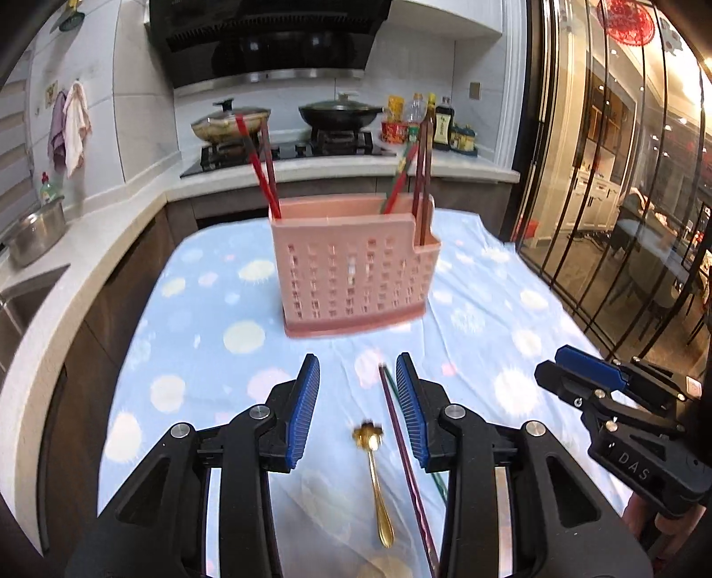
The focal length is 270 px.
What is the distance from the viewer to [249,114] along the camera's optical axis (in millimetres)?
776

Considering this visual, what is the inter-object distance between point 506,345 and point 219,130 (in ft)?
3.308

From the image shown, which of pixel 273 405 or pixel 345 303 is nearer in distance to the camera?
pixel 273 405

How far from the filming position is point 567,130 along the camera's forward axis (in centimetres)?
143.1

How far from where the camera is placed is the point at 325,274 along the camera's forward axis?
27.2 cm

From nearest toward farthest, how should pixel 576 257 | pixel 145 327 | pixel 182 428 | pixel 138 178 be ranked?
pixel 182 428 → pixel 145 327 → pixel 138 178 → pixel 576 257

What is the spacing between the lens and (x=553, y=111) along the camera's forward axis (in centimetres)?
69.3

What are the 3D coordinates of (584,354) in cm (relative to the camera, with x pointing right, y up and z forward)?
(15.5, -4.5, 13.4)

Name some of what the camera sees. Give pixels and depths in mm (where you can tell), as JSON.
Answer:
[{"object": "gold spoon", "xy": [383, 524]}, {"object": "pink utensil basket", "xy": [353, 267], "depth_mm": 275}, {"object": "loose chopsticks", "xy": [403, 449], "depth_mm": 215}, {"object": "cloth-covered counter", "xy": [186, 347], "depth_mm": 288}]

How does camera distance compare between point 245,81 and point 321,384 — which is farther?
point 245,81

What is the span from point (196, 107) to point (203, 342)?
1.245 m

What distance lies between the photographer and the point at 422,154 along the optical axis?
293 millimetres

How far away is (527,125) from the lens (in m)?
0.839

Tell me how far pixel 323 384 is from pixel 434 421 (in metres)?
0.211

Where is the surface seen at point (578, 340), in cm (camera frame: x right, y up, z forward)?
(35.2, -8.2, 32.4)

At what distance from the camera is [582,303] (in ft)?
2.699

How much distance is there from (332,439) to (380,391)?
0.233ft

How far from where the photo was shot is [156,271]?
1.976 feet
